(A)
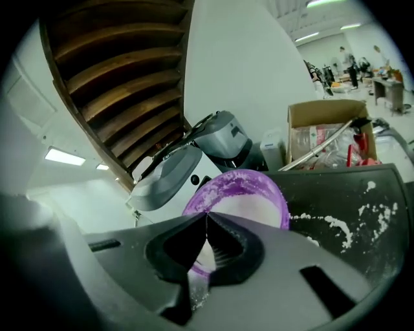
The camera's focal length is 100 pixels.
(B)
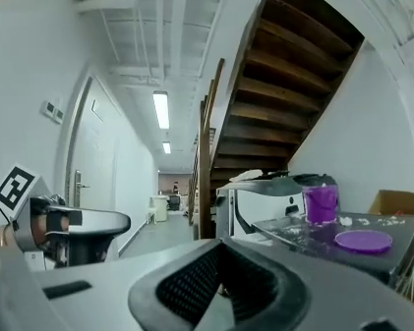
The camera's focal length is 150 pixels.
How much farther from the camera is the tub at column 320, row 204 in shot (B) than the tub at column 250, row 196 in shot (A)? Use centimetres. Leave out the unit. 33.3
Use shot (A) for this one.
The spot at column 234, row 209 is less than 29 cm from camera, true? Yes
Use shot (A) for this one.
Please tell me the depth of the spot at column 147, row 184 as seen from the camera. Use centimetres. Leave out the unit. 39.8
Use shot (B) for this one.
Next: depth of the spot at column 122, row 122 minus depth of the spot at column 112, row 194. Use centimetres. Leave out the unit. 29.2
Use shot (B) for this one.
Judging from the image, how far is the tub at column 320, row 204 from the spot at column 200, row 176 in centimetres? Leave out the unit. 160.9
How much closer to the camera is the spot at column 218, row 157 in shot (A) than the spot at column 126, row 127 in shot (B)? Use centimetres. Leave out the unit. 142.0
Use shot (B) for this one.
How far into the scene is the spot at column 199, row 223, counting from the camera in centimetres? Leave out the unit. 194.8
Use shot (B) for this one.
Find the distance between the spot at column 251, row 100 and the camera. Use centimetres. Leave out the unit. 146.7
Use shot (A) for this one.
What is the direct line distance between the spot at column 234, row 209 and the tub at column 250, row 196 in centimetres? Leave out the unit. 4.5
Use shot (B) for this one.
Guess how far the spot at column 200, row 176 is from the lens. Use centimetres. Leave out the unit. 202.4
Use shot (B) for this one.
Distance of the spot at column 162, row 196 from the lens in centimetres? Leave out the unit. 470.8
